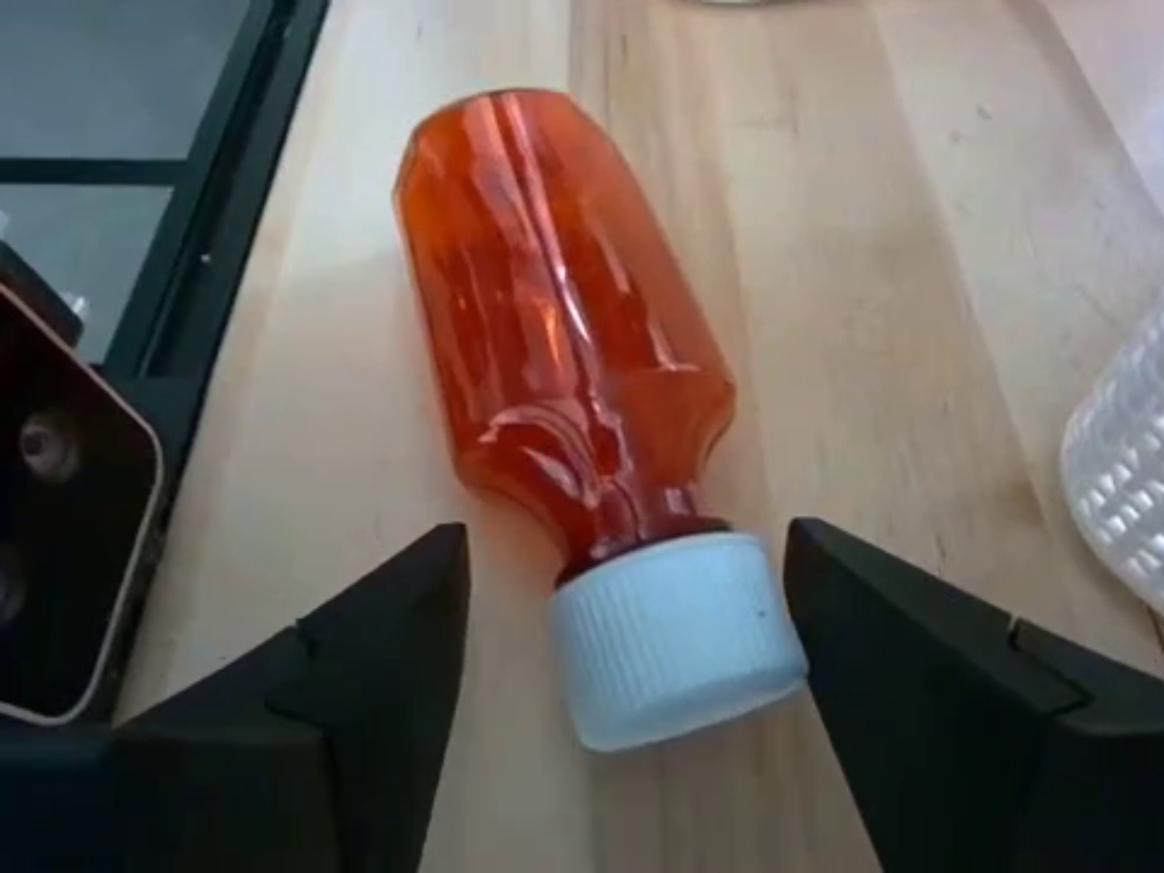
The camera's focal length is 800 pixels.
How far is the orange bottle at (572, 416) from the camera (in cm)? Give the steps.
Real span ≈ 4.0 cm
Opposite edges: (454, 454), (725, 368)
Apparent span = √((725 − 454)² + (454 − 368)²) = 284 px
Distance from the camera = focal length × real span / apparent span = 800 × 4.0 / 284 = 11.3 cm
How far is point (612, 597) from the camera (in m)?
0.09
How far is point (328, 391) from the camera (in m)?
0.14
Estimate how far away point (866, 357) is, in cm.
14.4
